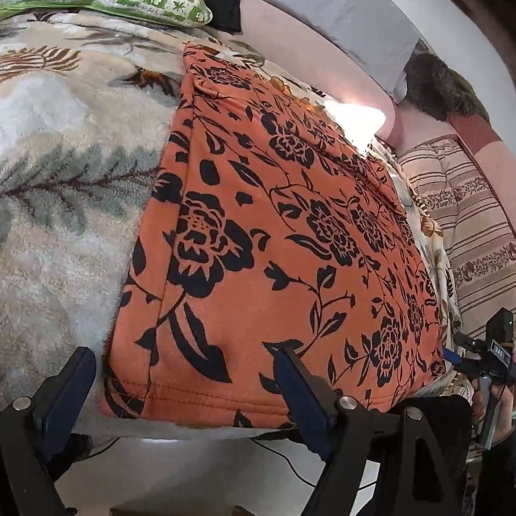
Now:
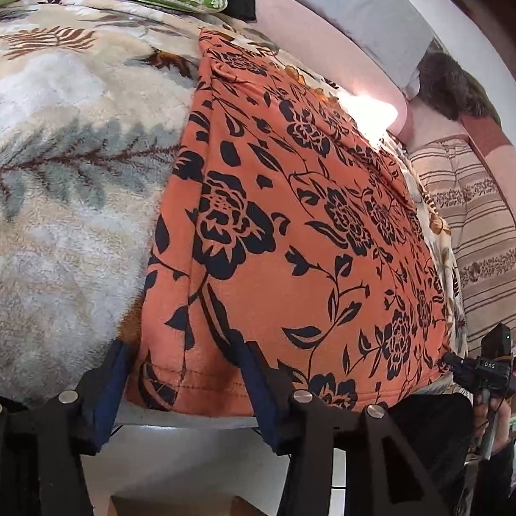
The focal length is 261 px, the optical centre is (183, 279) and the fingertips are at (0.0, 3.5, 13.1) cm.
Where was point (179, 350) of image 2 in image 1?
[146, 366]
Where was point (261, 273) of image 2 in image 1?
[239, 290]
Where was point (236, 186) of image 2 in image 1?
[214, 205]
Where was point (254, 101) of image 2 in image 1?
[236, 116]
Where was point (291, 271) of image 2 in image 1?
[270, 286]
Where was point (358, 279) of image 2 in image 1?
[342, 290]
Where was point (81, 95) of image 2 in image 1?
[64, 120]
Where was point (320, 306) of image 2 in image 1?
[302, 318]
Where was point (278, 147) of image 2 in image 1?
[260, 162]
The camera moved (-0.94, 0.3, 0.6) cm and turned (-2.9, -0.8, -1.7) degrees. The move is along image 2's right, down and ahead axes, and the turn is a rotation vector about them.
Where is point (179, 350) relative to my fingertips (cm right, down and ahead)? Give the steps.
In image 1: (146, 366)
Lens distortion: too large to triangulate
Depth by eye ~ 11.2 cm
Right of the camera = (x - centre x) * depth / focal length = (179 - 183) * 11.2 / 261 = -0.2 cm
Down from the camera = (y - centre y) * depth / focal length = (350 - 279) * 11.2 / 261 = 3.0 cm
From the fingertips = (right, down, depth) - fingertips = (-0.2, 3.0, 11.2) - (0.0, 3.5, 13.1) = (-0.2, -0.5, -1.9) cm
If I closed now, would that point be between the fingertips? yes
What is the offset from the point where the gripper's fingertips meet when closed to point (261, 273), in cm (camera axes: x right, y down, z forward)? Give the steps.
In image 1: (239, 290)
Lens distortion: too large to triangulate
Depth by eye ~ 14.0 cm
Right of the camera = (x - centre x) * depth / focal length = (261 - 183) * 14.0 / 261 = 4.2 cm
Down from the camera = (y - centre y) * depth / focal length = (273 - 279) * 14.0 / 261 = -0.3 cm
From the fingertips = (right, down, depth) - fingertips = (4.2, -0.3, 14.0) - (0.0, 3.5, 13.1) = (4.2, -3.8, 0.9) cm
If I closed now, would that point be between the fingertips? no
